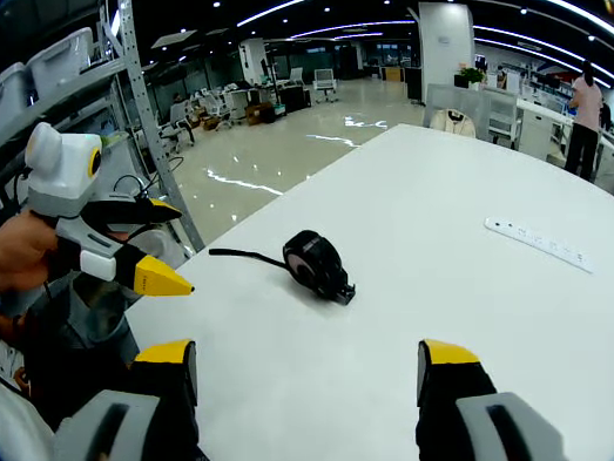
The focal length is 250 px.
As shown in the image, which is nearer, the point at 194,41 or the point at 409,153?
the point at 409,153

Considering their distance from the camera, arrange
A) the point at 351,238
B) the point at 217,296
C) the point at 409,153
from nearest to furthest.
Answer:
the point at 217,296
the point at 351,238
the point at 409,153

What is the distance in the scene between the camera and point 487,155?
0.65 m

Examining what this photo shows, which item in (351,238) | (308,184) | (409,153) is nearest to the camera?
(351,238)

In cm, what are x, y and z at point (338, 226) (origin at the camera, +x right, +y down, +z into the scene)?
(6.0, -0.7, 46.8)

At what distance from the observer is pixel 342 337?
11.56 inches

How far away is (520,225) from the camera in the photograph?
382 mm

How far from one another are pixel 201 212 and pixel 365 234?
2.10 meters

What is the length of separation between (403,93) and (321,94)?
2.04 m

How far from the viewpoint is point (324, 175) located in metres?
0.65

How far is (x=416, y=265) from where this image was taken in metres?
0.36

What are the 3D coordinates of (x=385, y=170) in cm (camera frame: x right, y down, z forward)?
(20.9, -15.9, 62.6)

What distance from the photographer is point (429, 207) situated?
47.7 cm

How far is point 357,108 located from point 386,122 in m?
1.06

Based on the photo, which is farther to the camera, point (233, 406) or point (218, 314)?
point (218, 314)

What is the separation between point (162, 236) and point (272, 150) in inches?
89.04

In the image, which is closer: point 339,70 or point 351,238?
point 351,238

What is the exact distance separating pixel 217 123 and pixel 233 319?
5.21m

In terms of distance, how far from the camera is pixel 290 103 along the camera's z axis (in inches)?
182.37

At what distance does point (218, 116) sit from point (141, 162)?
413.9 centimetres

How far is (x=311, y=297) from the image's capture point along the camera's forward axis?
0.35 m

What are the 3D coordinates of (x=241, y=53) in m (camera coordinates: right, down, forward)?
(-1.672, -4.434, 4.932)

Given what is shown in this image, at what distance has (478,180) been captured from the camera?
1.761ft
